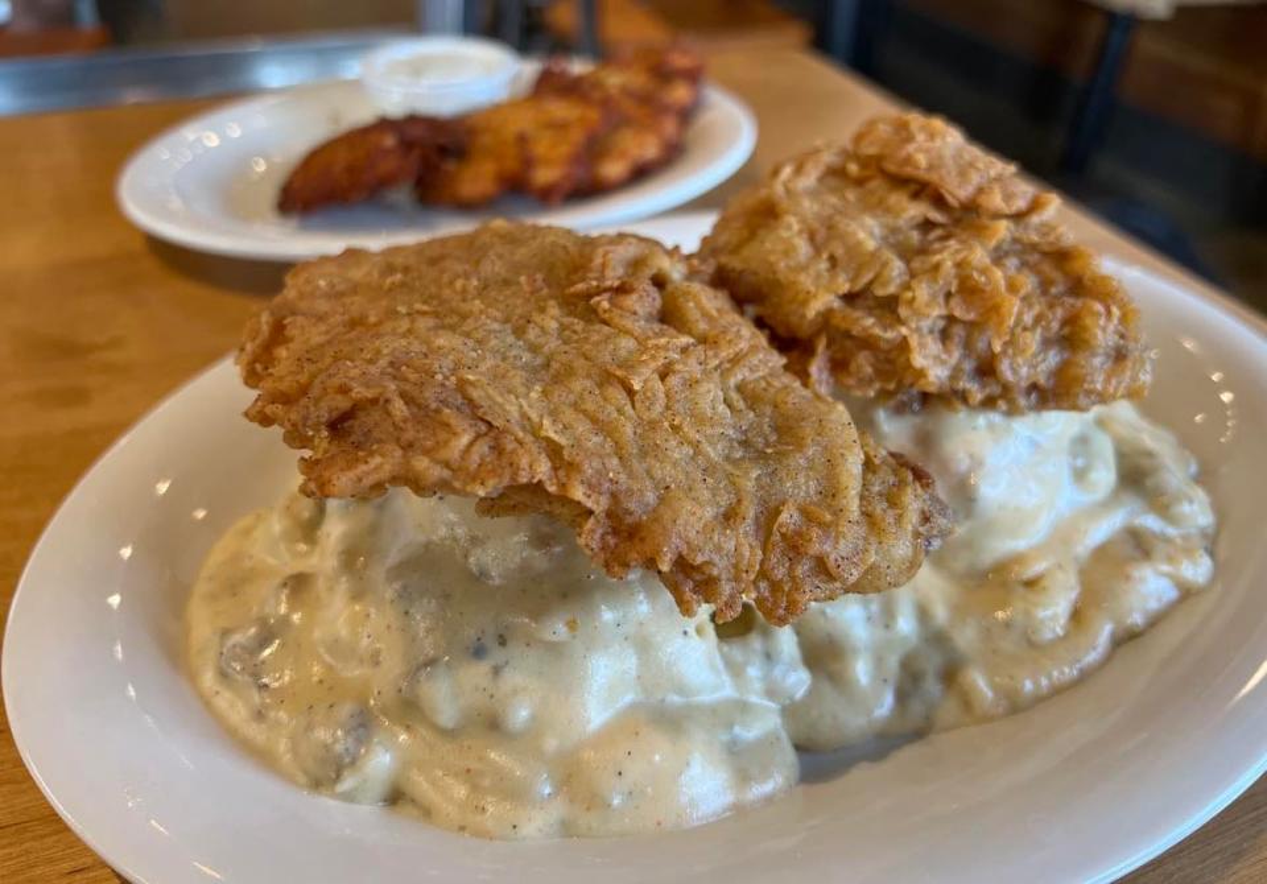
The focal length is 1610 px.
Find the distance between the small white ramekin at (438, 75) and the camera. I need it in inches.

24.5in

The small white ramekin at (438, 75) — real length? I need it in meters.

0.061m

